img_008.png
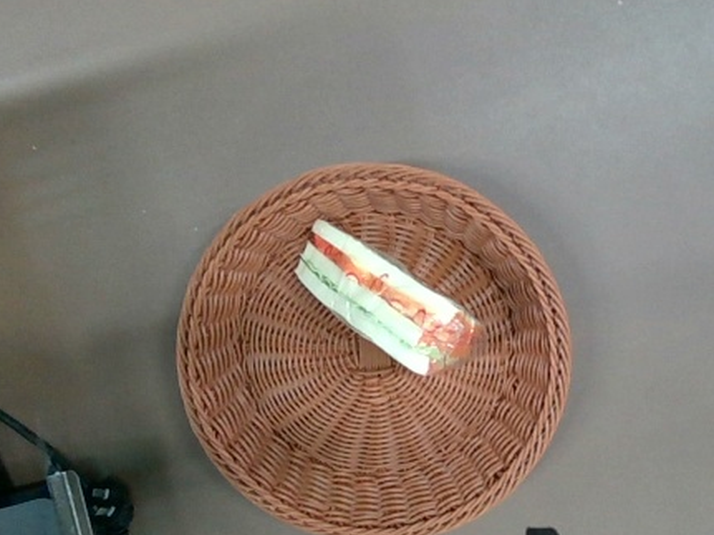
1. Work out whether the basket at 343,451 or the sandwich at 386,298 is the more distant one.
The basket.
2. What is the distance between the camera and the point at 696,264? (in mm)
About 499 millimetres.
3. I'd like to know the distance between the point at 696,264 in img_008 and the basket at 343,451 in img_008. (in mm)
About 328 millimetres.
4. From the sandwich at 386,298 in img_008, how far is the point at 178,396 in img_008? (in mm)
About 225 millimetres.
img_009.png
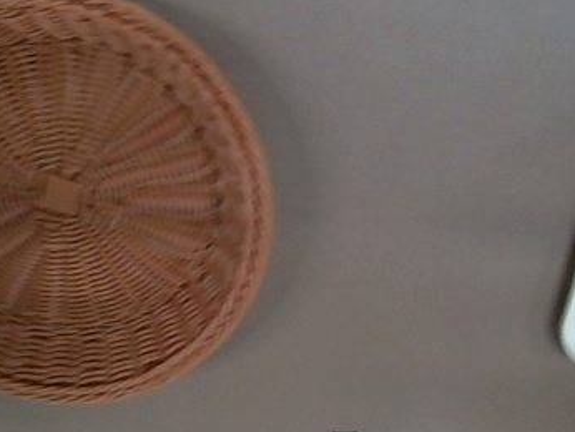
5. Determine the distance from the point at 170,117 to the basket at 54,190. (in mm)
About 100 millimetres.
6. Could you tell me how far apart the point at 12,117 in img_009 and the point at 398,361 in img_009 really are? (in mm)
About 344 millimetres.
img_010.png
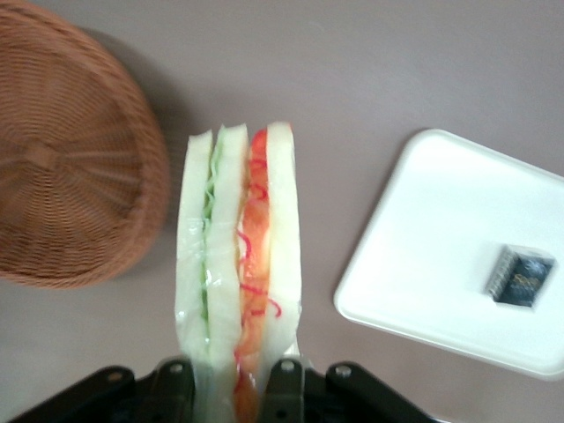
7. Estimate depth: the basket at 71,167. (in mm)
About 382 millimetres.
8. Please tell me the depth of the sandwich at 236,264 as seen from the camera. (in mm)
About 125 millimetres.
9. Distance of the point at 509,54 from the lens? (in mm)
About 359 millimetres.
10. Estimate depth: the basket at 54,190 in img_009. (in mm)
About 446 millimetres.
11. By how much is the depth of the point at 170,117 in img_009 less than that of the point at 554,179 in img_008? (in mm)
68 millimetres.
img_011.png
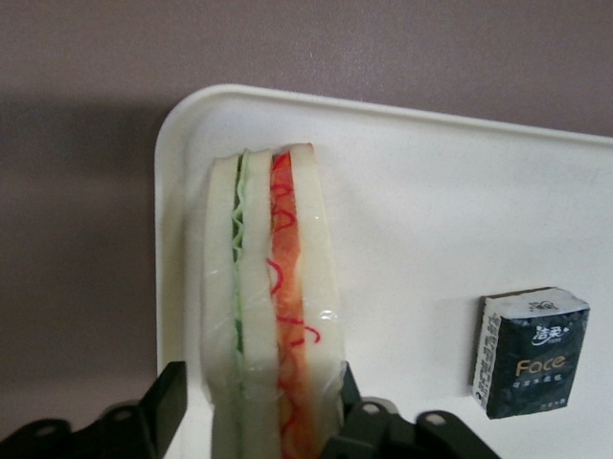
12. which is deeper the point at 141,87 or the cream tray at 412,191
The cream tray at 412,191.
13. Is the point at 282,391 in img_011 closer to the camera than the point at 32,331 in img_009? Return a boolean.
True
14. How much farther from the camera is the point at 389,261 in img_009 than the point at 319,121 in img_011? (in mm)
313 millimetres.
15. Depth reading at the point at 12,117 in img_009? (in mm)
About 427 millimetres.
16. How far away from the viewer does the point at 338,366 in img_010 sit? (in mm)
About 109 millimetres.
